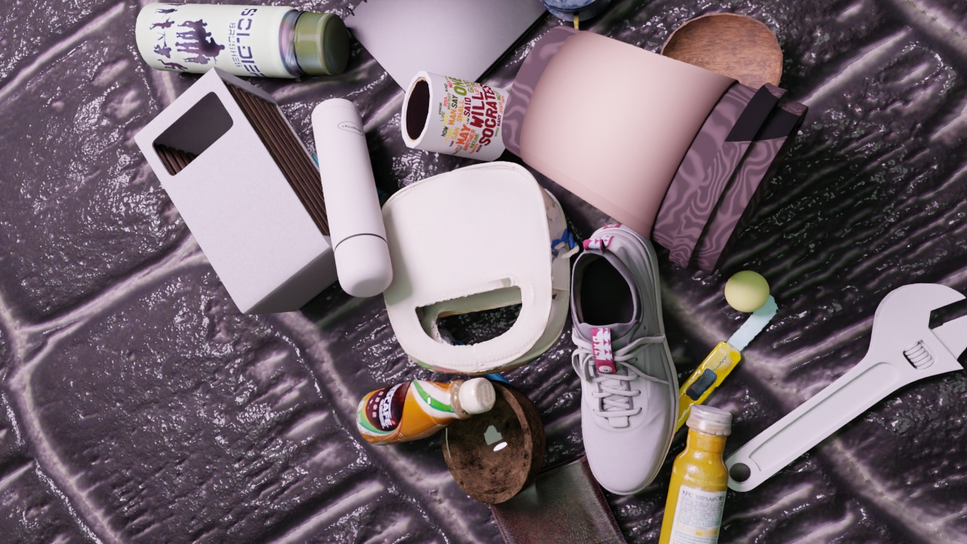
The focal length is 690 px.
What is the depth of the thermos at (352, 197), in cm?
69.4
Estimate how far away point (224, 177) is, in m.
0.690
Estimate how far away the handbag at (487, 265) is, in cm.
69.0
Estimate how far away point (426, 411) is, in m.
0.667
